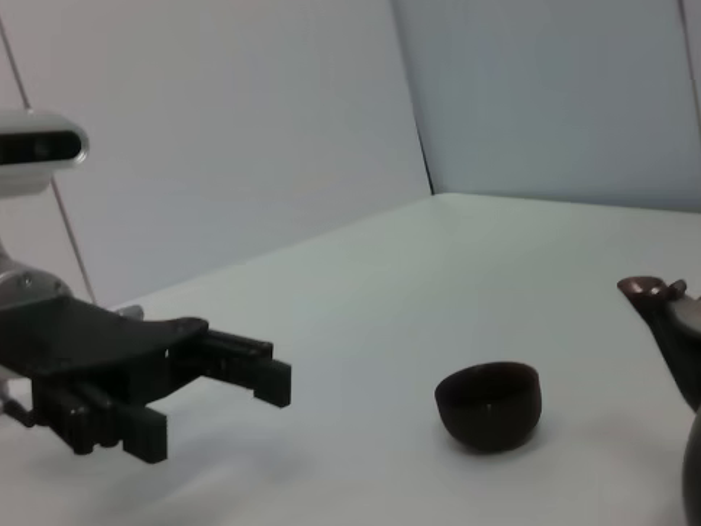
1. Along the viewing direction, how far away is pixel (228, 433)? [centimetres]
Somewhere near 51.3 centimetres.
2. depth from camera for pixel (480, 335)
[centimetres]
It's 56.8 centimetres away.
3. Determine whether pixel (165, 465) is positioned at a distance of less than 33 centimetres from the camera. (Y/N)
N
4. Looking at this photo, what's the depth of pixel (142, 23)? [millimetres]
About 831 millimetres from the camera.
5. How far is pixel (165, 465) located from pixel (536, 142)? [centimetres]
Around 51.3 centimetres, point to point.
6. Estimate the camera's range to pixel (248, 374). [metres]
0.426 metres.
